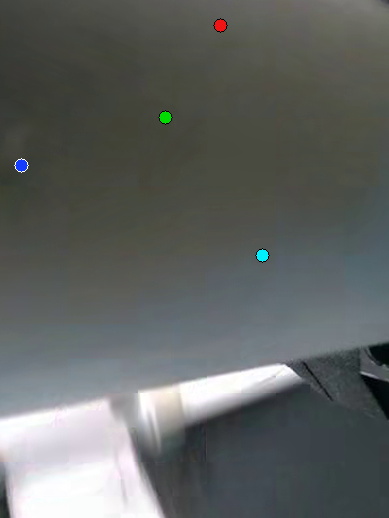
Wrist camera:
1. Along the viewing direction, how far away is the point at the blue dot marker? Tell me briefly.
The point at the blue dot marker sits about 1.7 in away.
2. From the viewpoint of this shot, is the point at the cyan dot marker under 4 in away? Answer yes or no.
yes
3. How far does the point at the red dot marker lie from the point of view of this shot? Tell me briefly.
2.0 in from the camera.
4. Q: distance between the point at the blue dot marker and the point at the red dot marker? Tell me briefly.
That's roughly 1.1 in.
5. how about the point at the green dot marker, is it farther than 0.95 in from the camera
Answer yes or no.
yes
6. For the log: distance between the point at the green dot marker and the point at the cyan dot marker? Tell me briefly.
It comes to 0.8 in.
